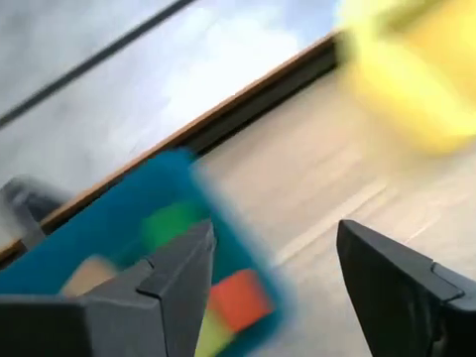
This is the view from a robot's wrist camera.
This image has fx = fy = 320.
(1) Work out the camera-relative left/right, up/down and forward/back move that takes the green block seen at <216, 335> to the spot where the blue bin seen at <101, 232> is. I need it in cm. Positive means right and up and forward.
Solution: [-8.2, 5.6, 3.3]
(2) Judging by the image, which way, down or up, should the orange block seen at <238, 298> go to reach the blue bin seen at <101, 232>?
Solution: up
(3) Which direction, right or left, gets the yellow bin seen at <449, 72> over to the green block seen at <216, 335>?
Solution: left
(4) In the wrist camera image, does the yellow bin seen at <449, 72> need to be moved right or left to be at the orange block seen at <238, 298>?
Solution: left
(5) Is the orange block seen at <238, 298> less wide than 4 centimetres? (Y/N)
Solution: Y
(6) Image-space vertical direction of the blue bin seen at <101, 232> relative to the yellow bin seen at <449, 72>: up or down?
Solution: down
